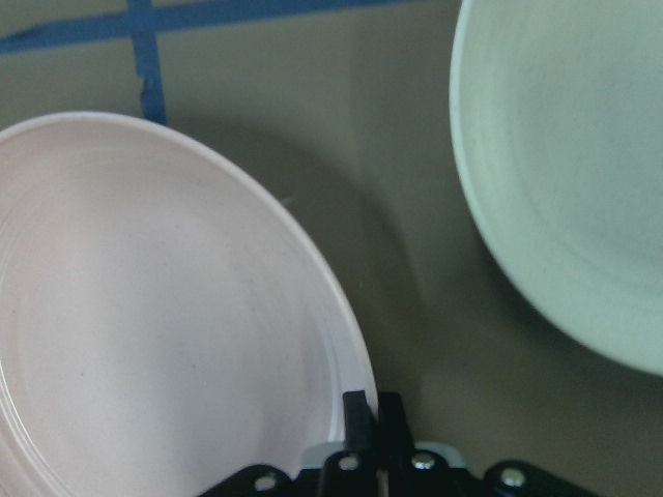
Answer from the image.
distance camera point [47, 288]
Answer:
Close to 7.7 inches.
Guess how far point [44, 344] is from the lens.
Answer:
Looks like 7.9 inches.
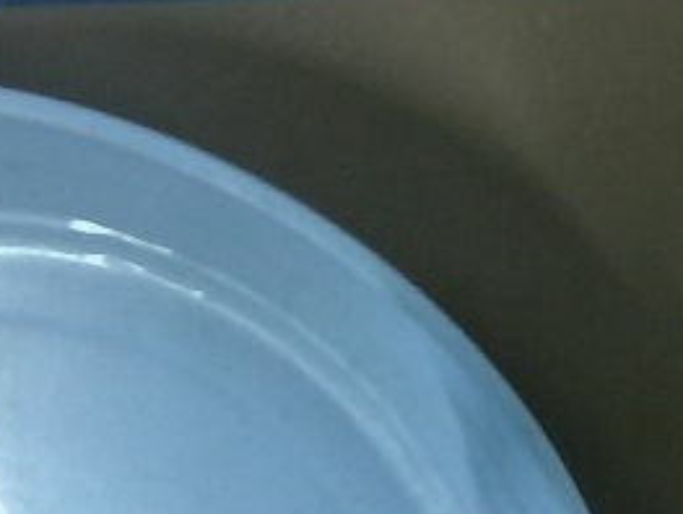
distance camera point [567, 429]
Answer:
Close to 7.1 inches.
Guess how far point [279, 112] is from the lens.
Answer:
Looks like 6.9 inches.
